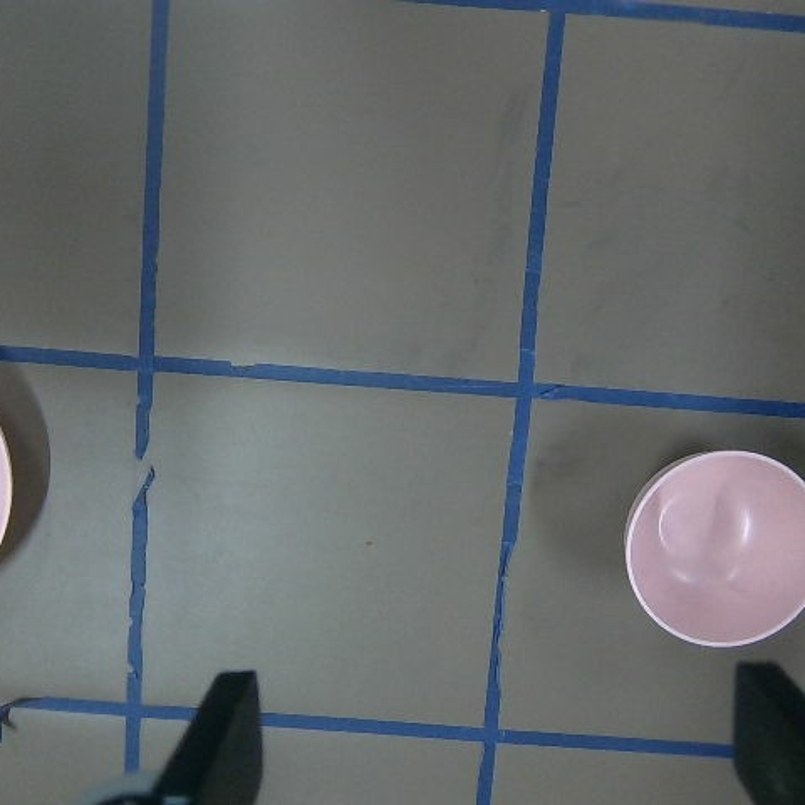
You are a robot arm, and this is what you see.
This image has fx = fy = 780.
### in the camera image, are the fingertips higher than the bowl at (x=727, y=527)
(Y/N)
N.

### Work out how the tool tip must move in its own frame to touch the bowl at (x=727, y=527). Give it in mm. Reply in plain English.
Using the gripper's own axes, the move from the fingertips to the bowl at (x=727, y=527) is 177 millimetres to the right, 59 millimetres down and 347 millimetres forward.

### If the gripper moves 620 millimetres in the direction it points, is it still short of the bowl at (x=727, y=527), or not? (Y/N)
N

